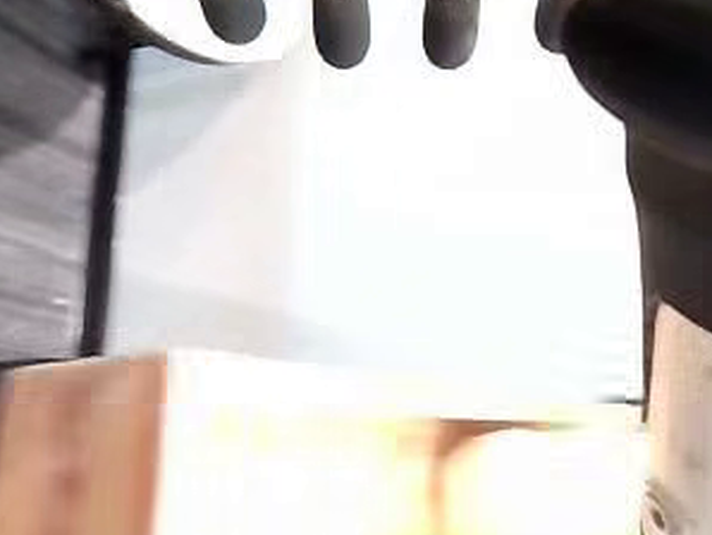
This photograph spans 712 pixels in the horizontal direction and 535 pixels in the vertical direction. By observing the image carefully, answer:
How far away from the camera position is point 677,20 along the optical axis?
0.208ft

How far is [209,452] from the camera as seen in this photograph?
148 mm

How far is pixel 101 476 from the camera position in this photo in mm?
143

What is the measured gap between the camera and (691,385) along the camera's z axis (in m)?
0.10

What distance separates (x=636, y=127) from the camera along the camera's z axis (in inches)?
2.91

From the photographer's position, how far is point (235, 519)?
0.15 metres

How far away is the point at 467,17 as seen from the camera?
0.16 metres

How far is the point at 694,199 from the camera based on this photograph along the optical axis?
0.08 m
